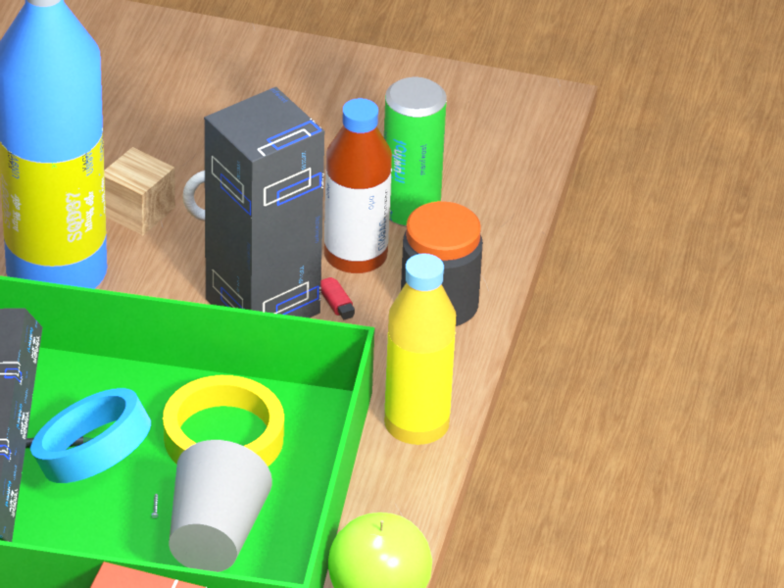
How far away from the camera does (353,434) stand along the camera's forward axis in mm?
2756

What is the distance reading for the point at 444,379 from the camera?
2776mm

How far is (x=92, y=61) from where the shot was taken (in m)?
2.795

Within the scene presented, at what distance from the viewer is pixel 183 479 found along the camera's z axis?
8.812 ft

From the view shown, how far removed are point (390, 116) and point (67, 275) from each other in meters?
0.311

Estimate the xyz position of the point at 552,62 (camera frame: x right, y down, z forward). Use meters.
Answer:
(0.198, -0.286, 4.197)

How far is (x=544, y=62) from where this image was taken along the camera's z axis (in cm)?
419.7

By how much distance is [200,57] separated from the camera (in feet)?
10.459

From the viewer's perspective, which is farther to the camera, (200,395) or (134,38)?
(134,38)

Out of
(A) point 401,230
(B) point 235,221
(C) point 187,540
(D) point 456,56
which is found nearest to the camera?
(C) point 187,540

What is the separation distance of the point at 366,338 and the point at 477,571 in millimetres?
792

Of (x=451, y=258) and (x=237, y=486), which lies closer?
(x=237, y=486)

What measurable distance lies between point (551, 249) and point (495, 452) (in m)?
0.343

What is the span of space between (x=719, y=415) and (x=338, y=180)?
3.140 feet

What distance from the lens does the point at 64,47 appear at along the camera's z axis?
277.2 centimetres

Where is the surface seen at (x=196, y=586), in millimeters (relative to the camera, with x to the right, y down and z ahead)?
(-149, 222, 2588)

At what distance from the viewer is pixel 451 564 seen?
3561 millimetres
